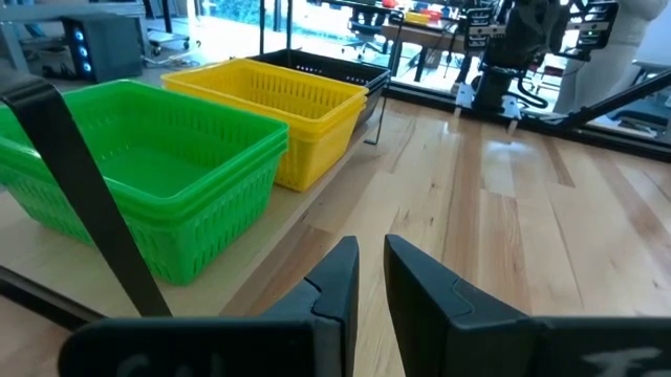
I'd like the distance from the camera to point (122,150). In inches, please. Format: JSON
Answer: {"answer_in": 10.9}
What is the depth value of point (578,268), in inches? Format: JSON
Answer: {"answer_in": 13.0}
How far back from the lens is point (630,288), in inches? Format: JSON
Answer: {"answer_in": 12.4}
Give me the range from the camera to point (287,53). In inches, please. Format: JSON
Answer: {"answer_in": 18.4}
